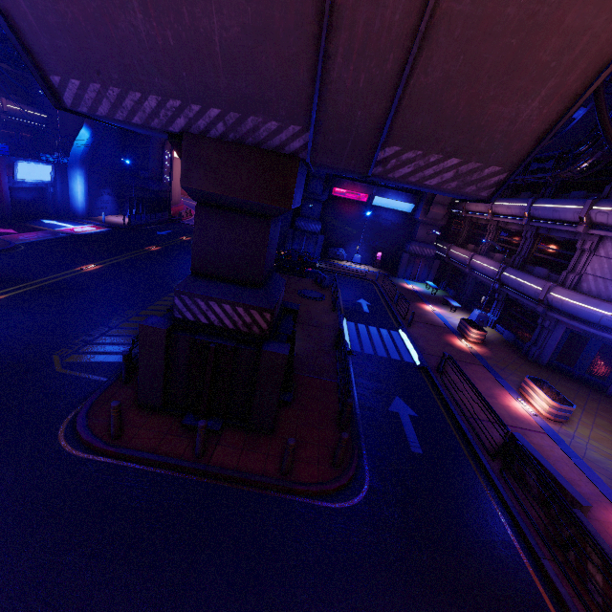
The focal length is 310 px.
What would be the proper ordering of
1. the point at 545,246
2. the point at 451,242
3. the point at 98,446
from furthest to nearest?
1. the point at 451,242
2. the point at 545,246
3. the point at 98,446

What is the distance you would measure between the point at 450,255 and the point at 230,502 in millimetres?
30536

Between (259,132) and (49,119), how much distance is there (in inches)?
1540

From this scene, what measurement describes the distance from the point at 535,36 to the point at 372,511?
31.7 feet

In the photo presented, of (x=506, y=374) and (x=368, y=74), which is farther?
(x=506, y=374)

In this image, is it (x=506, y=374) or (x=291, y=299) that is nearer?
(x=506, y=374)

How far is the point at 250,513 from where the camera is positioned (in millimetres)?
6938

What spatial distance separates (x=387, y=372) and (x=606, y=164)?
17051mm

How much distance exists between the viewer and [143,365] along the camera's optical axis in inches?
333

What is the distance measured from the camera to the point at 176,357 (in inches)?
334

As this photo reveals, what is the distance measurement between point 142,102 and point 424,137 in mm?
5863

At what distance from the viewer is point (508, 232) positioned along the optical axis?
24.4m

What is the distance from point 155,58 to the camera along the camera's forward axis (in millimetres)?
5633

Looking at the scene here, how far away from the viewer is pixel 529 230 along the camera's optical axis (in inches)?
831

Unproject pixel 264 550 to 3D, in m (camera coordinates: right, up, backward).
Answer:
(-0.86, -5.02, -6.29)

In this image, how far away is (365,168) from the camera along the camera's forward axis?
22.7 feet

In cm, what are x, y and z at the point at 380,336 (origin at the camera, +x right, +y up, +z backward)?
(436, -177, -1802)

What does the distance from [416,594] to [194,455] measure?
5.67m

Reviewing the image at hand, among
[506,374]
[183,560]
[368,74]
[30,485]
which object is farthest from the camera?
[506,374]

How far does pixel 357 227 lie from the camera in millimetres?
36125

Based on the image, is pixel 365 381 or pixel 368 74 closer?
pixel 368 74

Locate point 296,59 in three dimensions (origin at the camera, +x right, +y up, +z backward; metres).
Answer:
(-0.16, 4.21, -5.23)

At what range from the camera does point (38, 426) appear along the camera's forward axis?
792 cm
